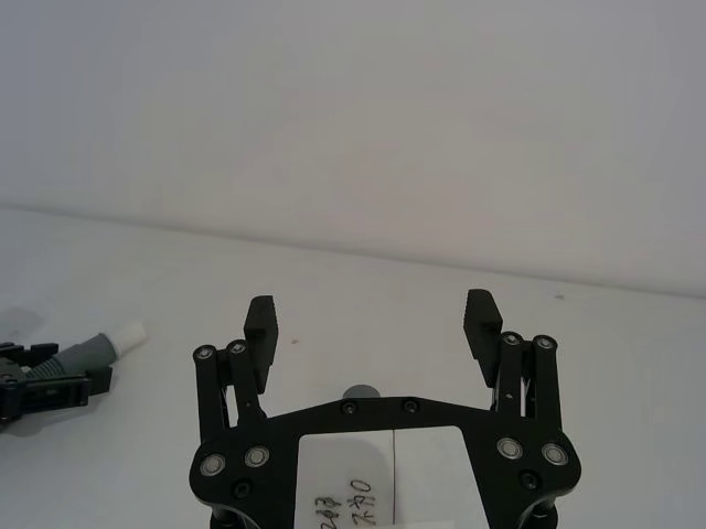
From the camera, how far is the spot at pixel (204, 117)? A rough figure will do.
44 cm
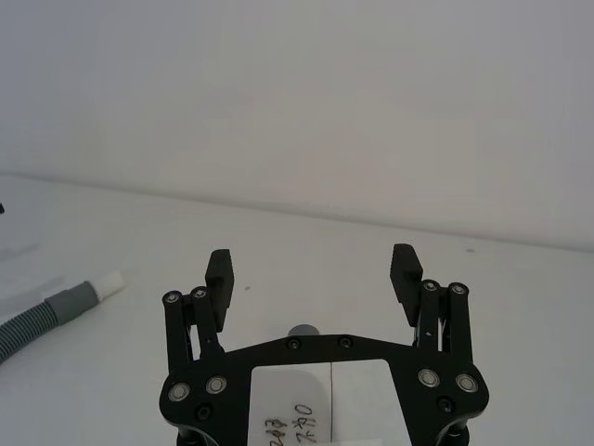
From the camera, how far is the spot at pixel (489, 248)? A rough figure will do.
45 cm
